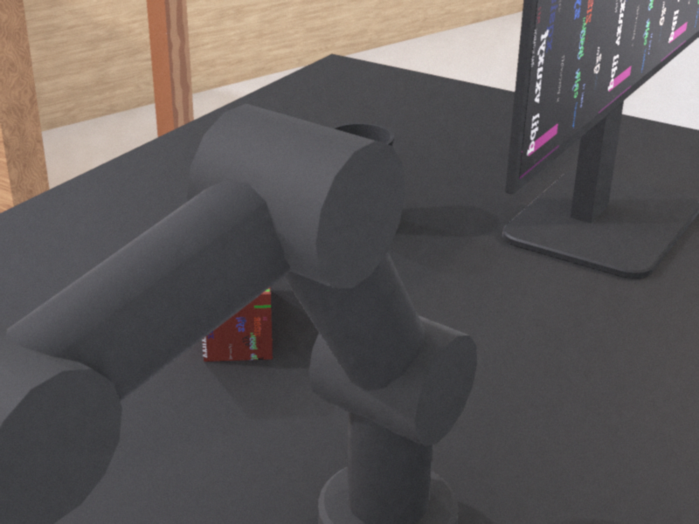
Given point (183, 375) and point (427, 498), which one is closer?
point (427, 498)

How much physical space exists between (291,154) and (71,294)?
121 mm

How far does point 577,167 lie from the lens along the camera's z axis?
1149 mm

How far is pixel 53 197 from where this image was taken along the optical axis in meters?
1.230

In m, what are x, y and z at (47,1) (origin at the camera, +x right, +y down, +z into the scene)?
(-1.017, -0.878, 3.495)

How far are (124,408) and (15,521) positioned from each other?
0.437 meters

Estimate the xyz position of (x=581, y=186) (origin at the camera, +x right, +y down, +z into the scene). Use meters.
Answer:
(0.258, -0.084, 1.156)

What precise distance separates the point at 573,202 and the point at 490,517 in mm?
499

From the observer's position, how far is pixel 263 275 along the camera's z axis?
1.635ft

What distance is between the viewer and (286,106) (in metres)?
1.504

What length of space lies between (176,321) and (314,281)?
0.092m

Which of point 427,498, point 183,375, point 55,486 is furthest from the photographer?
point 183,375

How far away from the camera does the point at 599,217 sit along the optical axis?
1.183 meters

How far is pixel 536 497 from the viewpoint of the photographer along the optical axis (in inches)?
31.01

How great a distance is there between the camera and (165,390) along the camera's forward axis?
35.41 inches

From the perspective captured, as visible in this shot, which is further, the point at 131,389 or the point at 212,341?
the point at 212,341

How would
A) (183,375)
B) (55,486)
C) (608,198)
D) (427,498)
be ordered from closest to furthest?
(55,486) < (427,498) < (183,375) < (608,198)

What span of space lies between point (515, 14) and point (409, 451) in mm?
4639

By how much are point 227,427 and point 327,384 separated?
0.713 feet

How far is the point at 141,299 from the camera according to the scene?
0.469m

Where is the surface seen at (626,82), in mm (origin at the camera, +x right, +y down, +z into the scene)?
(293, -190, 1099)

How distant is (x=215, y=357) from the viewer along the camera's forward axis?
93.6 cm

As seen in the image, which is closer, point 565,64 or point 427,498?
point 427,498
